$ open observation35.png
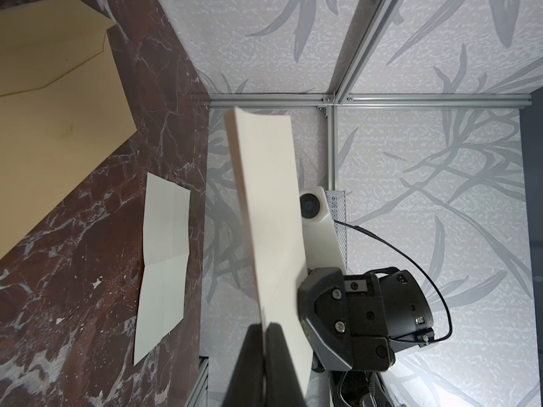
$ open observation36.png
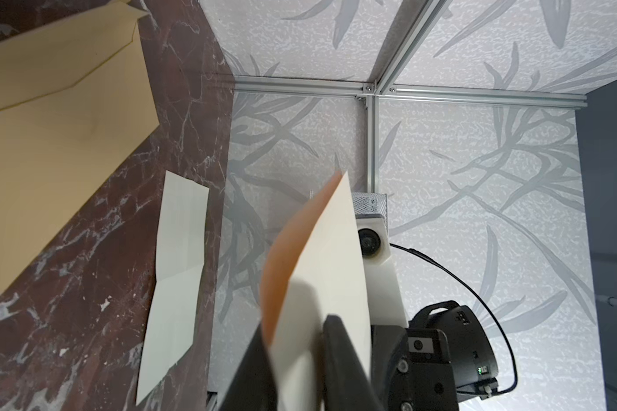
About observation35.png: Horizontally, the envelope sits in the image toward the left.
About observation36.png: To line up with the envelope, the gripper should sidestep left.
